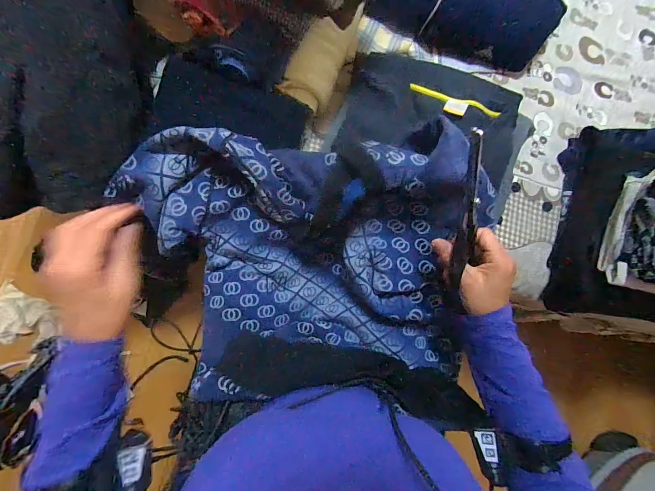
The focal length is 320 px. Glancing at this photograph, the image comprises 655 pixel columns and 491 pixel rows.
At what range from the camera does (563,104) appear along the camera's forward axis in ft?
1.880

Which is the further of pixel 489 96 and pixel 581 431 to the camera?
pixel 581 431

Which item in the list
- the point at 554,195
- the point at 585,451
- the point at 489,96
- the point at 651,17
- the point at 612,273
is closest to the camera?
the point at 612,273

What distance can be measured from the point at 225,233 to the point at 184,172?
0.103m

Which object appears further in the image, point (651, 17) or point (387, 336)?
point (651, 17)

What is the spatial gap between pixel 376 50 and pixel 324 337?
19.73 inches

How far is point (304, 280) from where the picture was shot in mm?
545

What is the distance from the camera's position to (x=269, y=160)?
43.6cm

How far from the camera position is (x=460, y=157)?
0.397 metres

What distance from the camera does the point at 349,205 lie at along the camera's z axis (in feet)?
1.581

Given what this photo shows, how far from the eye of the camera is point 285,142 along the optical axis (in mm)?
495

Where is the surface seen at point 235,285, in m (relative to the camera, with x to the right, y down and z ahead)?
(-0.144, 0.064, 0.500)

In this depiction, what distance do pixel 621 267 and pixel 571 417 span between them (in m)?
0.894

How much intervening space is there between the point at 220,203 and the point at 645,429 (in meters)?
1.274

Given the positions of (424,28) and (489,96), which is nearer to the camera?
(489,96)

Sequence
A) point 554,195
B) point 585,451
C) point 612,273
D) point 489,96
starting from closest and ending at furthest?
point 612,273, point 489,96, point 554,195, point 585,451

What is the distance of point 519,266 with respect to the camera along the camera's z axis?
1.805ft

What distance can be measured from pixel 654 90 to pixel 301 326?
0.787 meters

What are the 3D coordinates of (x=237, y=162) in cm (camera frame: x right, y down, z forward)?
(-11.4, -10.6, 40.2)

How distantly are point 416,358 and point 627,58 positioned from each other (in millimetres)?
681

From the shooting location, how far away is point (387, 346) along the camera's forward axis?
51.6 centimetres

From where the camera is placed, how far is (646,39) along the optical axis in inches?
24.02

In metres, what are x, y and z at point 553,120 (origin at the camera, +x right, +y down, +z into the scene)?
(0.405, -0.224, 0.568)
